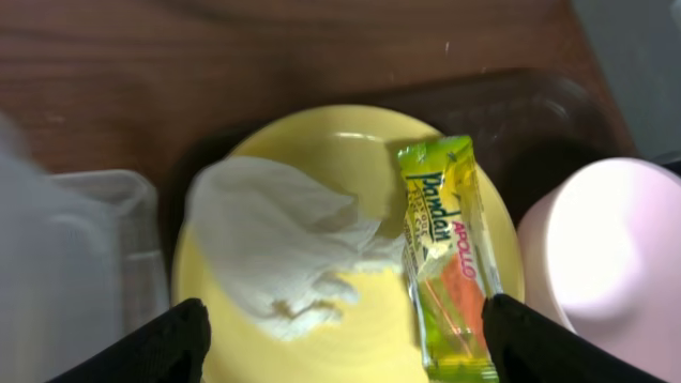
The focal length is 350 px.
From the camera, how far is the plate near (351,139)? [cm]
21.6
From the camera, how far is the crumpled white paper wad near (282,250)? [cm]
18.0
From the camera, how far is the green-and-orange snack wrapper near (448,256)? [cm]
19.7
